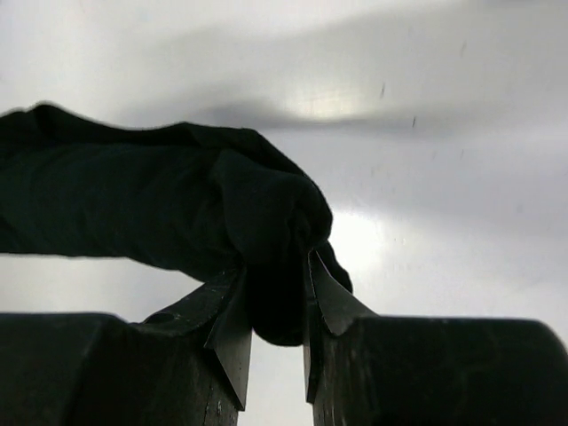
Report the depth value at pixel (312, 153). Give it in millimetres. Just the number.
315
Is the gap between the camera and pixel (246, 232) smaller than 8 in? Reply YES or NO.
YES.
